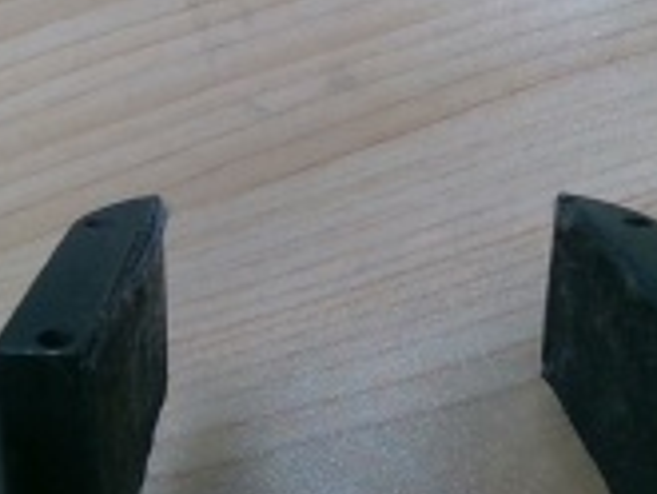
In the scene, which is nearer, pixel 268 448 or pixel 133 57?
pixel 268 448

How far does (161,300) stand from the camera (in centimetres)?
10.0

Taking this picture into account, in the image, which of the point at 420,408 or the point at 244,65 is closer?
the point at 420,408

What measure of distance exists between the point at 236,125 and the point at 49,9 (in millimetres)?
52

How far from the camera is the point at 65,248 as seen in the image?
8.8 cm

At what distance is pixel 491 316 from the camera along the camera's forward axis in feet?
0.43

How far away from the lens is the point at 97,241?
0.295 feet

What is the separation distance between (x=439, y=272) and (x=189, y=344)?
0.04 meters

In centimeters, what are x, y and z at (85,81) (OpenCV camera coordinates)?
(-4.6, -3.1, 16.0)

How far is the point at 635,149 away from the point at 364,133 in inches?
1.75

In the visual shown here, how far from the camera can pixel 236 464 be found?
121 mm

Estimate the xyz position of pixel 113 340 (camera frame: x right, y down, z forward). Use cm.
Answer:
(-2.0, 0.8, 7.8)

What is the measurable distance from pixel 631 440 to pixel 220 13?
11.6 cm

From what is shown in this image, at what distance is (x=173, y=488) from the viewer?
4.71 inches

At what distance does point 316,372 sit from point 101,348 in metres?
0.06

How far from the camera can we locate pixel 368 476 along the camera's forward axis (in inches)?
4.69

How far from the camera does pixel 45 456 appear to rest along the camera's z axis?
72mm

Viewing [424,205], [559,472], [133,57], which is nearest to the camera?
[559,472]

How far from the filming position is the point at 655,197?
0.14 m

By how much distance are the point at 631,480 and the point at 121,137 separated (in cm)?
10.3

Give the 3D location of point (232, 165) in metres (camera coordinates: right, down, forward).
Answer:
(-0.017, -0.014, 0.148)

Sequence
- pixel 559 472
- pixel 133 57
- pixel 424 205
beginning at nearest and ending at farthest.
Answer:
1. pixel 559 472
2. pixel 424 205
3. pixel 133 57
